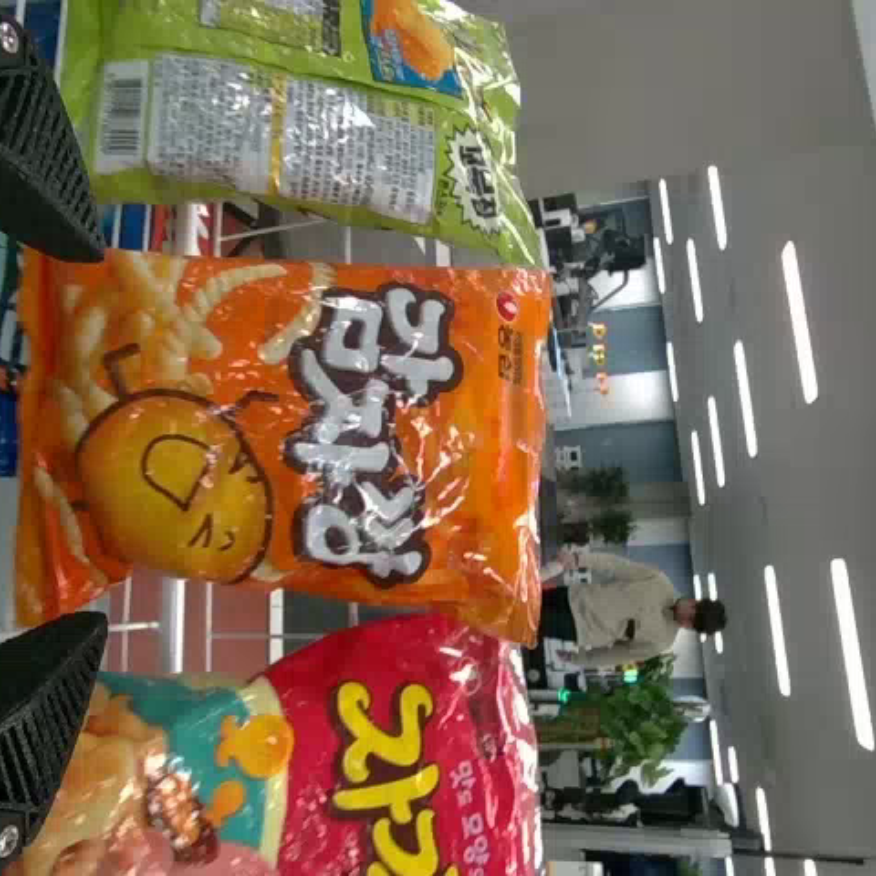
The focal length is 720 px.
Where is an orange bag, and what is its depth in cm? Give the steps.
Position in the image: (322, 429)
Endpoints: (21, 435), (539, 454)
Size in pixels = √((539 − 21)² + (454 − 435)²) = 518 px
Physical size ≈ 21.2 cm
Distance = focal length × physical size / size in pixels = 720 × 21.2 / 518 = 29.5 cm
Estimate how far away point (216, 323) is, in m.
0.280
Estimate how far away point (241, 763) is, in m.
0.251
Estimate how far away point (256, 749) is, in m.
0.255
